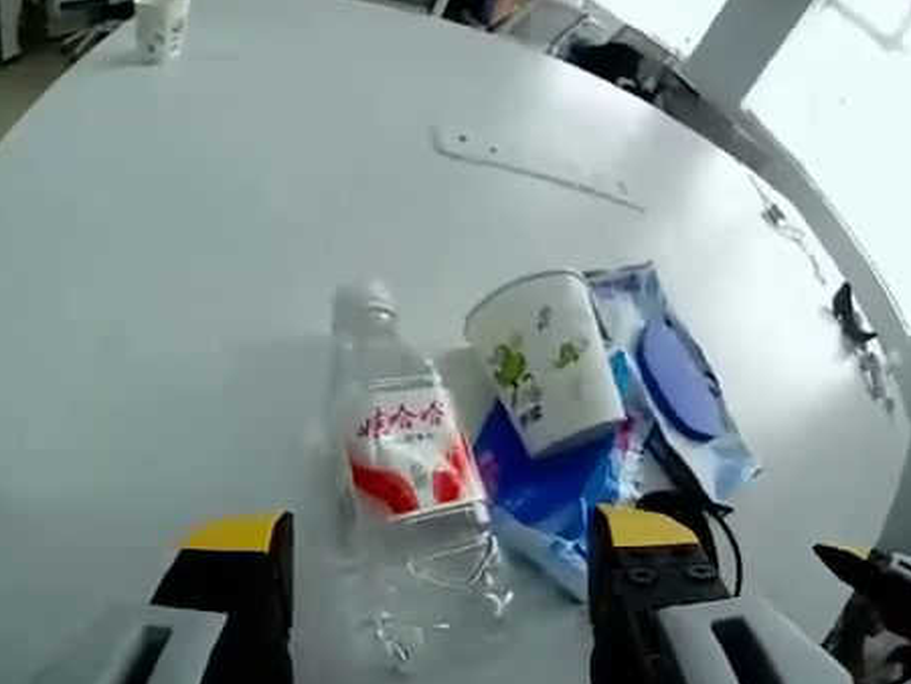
What gripper opening do I need for the paper cup located at (535, 330)?
(A) 55 millimetres
(B) 85 millimetres
(C) 36 millimetres

(A)

Please tell me the depth of the paper cup located at (535, 330) as seen from the camera.
(A) 200 millimetres
(B) 684 millimetres
(C) 370 millimetres
(D) 108 millimetres

(A)

